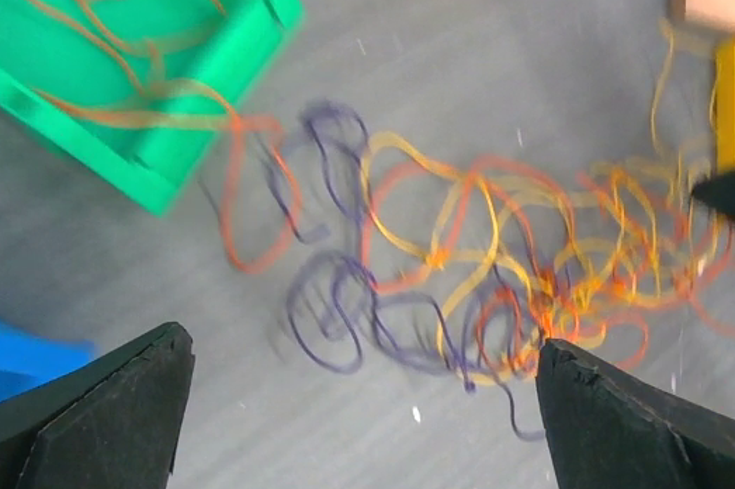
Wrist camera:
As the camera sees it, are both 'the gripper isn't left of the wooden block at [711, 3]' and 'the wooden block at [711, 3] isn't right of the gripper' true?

no

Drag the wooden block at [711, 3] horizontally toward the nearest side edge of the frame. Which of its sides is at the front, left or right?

right

